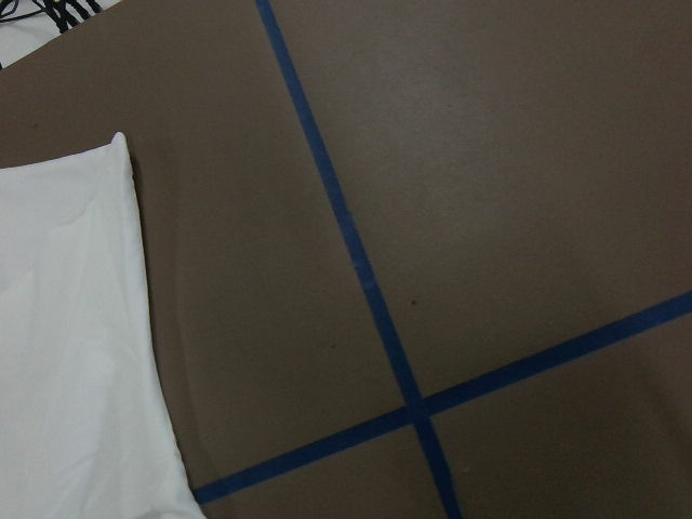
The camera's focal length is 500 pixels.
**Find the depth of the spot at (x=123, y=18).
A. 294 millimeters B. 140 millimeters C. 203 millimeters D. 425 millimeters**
D.

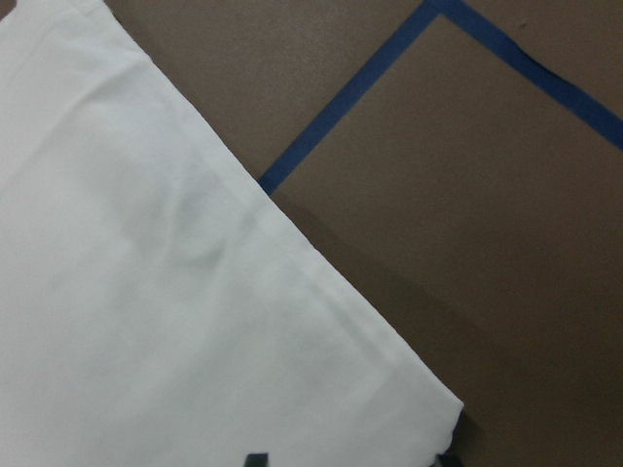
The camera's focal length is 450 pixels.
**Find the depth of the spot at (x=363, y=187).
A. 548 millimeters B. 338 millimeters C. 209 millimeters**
C.

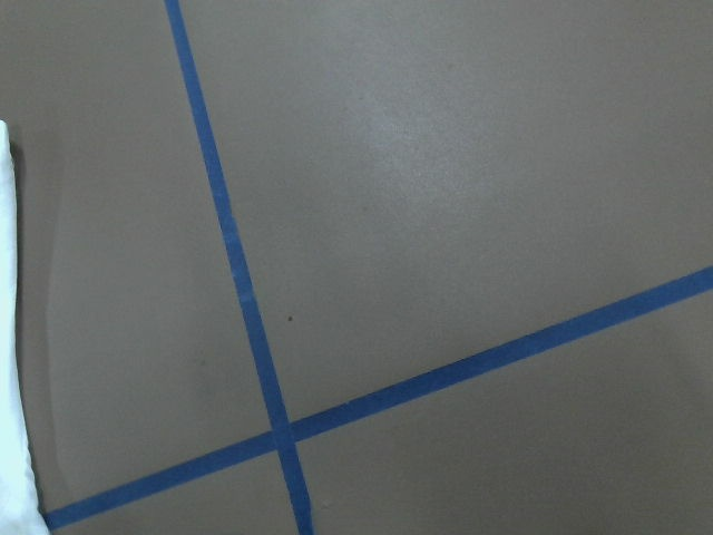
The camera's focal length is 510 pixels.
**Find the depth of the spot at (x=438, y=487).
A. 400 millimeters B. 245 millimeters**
B.

